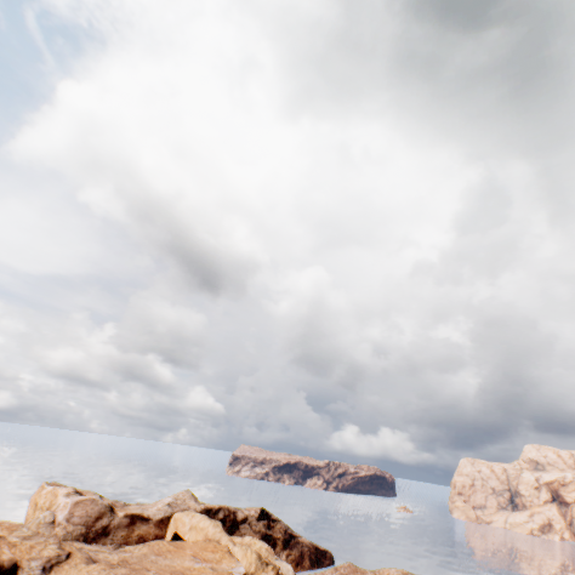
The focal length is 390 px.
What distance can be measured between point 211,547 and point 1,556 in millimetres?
22935

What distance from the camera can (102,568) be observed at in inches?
1152

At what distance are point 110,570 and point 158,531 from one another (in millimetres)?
30772

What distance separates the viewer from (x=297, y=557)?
2660 inches

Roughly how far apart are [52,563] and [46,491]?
38588 mm

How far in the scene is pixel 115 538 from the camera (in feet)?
166

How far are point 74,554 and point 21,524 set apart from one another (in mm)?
27279

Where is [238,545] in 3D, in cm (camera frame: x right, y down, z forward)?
(-664, 3619, 5059)

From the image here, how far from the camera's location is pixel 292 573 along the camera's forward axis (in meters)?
50.4

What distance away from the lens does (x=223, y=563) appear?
40.4 meters

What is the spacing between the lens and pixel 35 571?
28.5 meters

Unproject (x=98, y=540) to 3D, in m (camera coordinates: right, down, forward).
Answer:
(-24.85, 34.23, 49.38)

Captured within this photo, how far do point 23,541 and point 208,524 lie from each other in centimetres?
2510

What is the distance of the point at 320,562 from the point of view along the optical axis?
70310 millimetres

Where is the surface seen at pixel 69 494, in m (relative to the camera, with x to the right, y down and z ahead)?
(-31.69, 31.10, 55.31)

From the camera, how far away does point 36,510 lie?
59.9m

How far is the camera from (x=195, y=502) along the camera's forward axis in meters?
64.0
